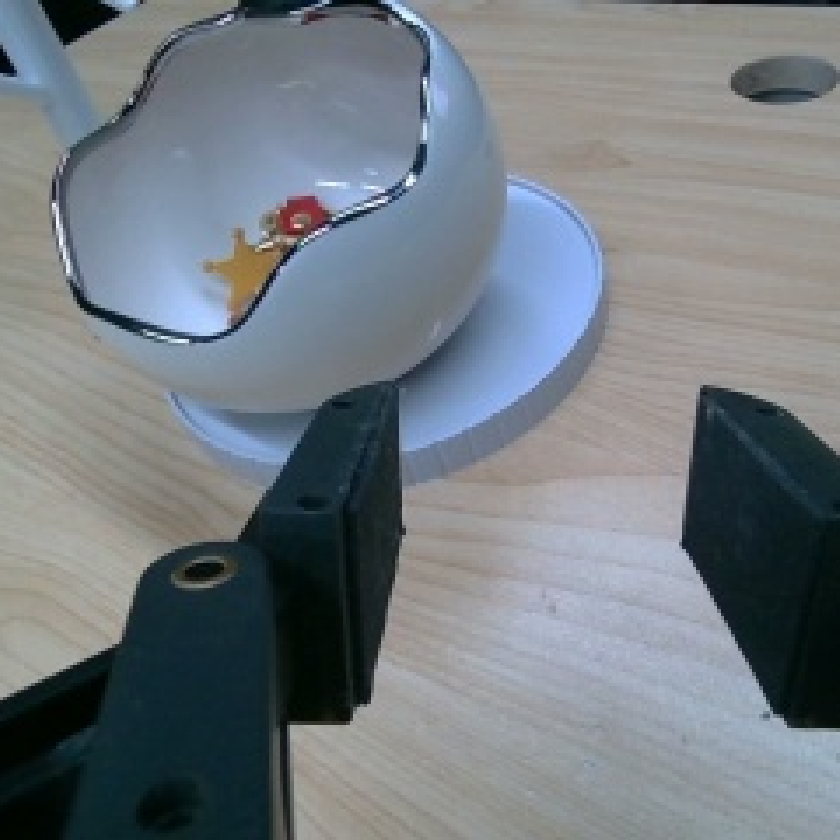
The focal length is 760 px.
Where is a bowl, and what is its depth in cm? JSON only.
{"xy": [281, 194], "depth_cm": 28.9}
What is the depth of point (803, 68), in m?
0.378
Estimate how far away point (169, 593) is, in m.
0.066
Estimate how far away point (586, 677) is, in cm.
18.8
